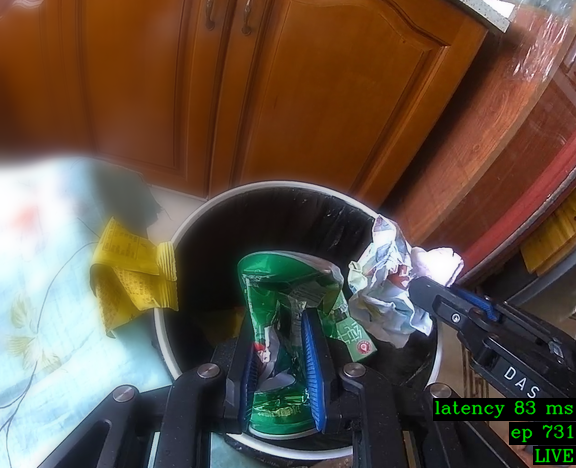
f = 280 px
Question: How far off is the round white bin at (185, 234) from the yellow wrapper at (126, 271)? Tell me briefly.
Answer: Approximately 5.4 cm.

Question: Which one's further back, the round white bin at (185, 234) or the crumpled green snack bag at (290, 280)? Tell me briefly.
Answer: the round white bin

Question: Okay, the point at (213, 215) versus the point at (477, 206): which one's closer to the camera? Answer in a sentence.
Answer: The point at (213, 215) is in front.

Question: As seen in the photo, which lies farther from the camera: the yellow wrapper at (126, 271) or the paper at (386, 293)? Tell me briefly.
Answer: The paper, by depth.

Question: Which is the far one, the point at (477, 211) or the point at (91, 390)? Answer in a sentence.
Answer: It's the point at (477, 211).

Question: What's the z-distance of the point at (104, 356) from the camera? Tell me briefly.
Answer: Roughly 13.8 cm.

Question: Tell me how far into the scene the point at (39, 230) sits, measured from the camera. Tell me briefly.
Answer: About 17.1 cm from the camera.

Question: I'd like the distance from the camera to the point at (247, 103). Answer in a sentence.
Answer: It's roughly 56.5 cm from the lens.

